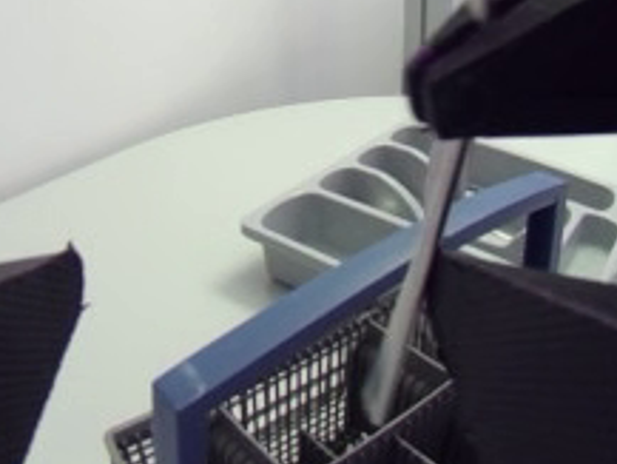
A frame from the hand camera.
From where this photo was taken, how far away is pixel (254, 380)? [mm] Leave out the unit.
190
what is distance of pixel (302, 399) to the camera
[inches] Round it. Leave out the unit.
14
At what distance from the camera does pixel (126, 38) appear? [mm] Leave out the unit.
786
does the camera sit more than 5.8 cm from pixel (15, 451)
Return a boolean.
True
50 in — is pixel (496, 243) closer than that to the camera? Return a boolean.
True
